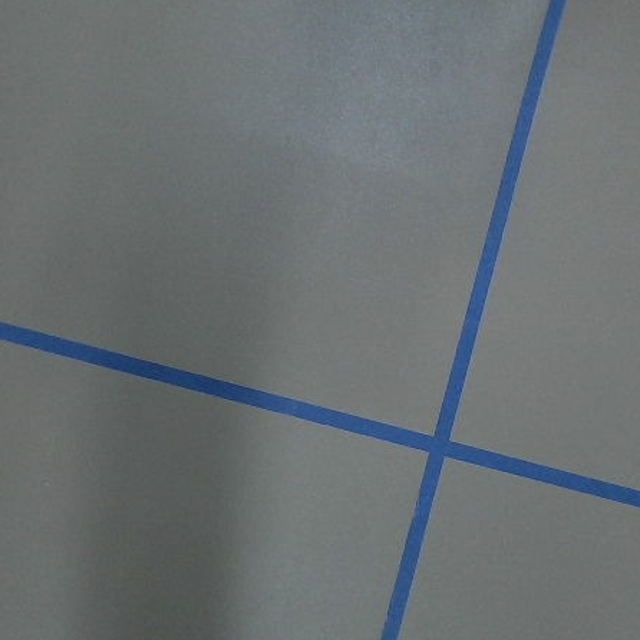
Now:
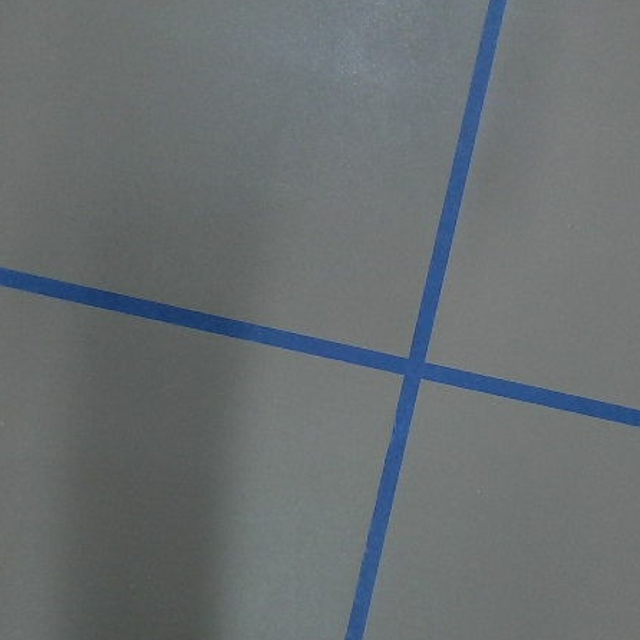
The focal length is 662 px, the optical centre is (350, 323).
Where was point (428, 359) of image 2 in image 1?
[452, 438]
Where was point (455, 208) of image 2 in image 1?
[482, 297]
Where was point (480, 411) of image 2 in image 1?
[499, 489]
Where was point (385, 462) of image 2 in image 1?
[408, 535]
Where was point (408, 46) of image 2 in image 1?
[444, 146]
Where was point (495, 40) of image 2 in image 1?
[525, 144]
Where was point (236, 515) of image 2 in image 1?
[264, 581]
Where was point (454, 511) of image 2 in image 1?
[471, 585]
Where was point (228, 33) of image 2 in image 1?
[279, 129]
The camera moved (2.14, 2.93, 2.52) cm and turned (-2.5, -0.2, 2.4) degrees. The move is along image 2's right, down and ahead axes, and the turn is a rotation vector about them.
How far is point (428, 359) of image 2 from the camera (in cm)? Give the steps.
Same point in image 1: (452, 438)
Lens distortion: small
Without the rotation = (452, 438) rotated by (2.5, 0.2, -2.4) degrees = (458, 404)
Disparity in y = 404 − 359 = 45 px
Pixels from centre = 404 − 323 = 81 px
Depth = (focal length × move down − pixels from centre × move ahead) / disparity = (662 × 2.93 − 81 × 2.52) / 45 = (1939.66 − 204.12) / 45 = 1735.54 / 45 = 38.6 cm
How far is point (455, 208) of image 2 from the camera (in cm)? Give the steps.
Same point in image 1: (482, 297)
Lens distortion: small
Without the rotation = (482, 297) rotated by (2.5, 0.2, -2.4) degrees = (483, 262)
Disparity in y = 262 − 208 = 54 px
Pixels from centre = 262 − 323 = -61 px
Depth = (focal length × move down − pixels from centre × move ahead) / disparity = (662 × 2.93 − (-61) × 2.52) / 54 = (1939.66 − (-153.72)) / 54 = 2093.38 / 54 = 38.8 cm
